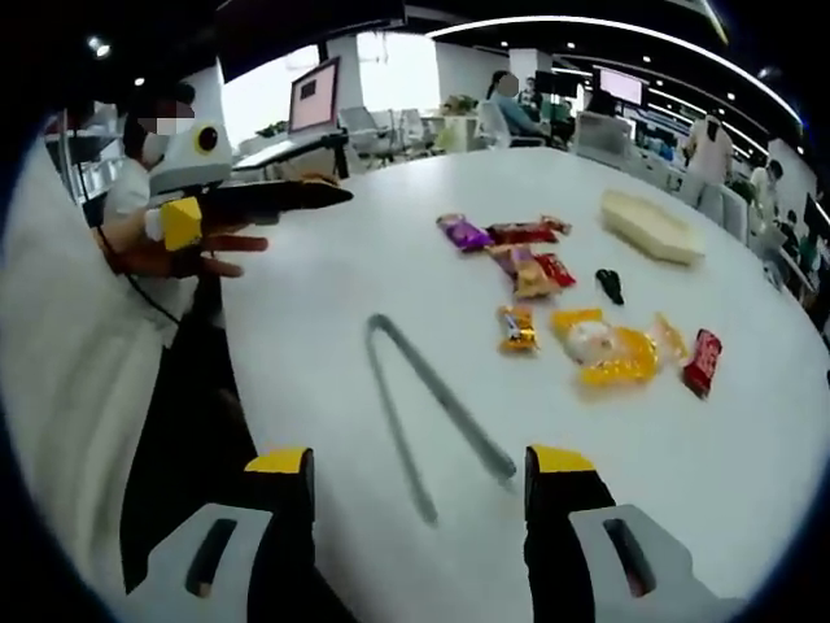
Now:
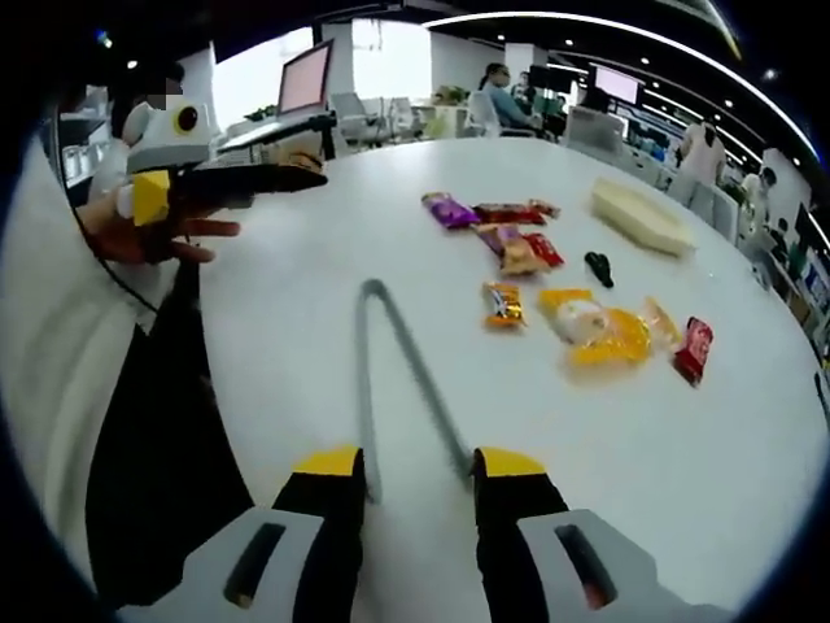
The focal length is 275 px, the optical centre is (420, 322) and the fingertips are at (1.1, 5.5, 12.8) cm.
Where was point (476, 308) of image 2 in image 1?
[492, 332]
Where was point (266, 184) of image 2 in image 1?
[292, 201]
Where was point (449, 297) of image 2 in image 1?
[465, 322]
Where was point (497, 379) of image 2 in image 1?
[512, 401]
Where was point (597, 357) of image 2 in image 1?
[606, 377]
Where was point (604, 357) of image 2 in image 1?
[613, 377]
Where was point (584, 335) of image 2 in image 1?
[593, 356]
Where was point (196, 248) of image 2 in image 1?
[222, 263]
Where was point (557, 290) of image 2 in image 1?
[568, 311]
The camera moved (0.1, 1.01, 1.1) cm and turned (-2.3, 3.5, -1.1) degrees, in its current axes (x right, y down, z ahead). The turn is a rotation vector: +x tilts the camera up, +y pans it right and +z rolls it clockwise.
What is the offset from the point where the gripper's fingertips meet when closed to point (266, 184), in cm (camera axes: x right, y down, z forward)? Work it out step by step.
Same point in image 1: (292, 201)
Lens distortion: too large to triangulate
Depth ≈ 18.4 cm
Right of the camera ≈ -13.0 cm
Down from the camera ≈ -11.6 cm
From the fingertips = (right, down, depth) - fingertips = (-13.0, -11.6, 18.4) - (1.1, 5.5, 12.8) = (-14.1, -17.1, 5.6) cm
Between the fingers? no
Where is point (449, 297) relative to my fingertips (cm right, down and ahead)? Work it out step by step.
Same point in image 1: (465, 322)
Lens distortion: small
With the camera's turn undone = (465, 322) rotated by (2.3, -3.5, 1.1) degrees = (448, 312)
Disparity in y = 312 - 297 = 15 px
Pixels from centre = 312 - 322 = -10 px
Depth = (focal length × move down - pixels from centre × move ahead) / disparity = (275 × 1.01 - (-10) × 1.1) / 15 = (277.75 - (-11)) / 15 = 288.75 / 15 = 19.2 cm
Right of the camera = (x - centre x) × depth / focal length = (449 - 420) × 19.2 / 275 = 2.0 cm
Down from the camera = (y - centre y) × depth / focal length = (297 - 322) × 19.2 / 275 = -1.7 cm
From the fingertips = (right, down, depth) - fingertips = (2.0, -1.7, 19.2) - (1.1, 5.5, 12.8) = (0.9, -7.2, 6.4) cm
Between the fingers? no
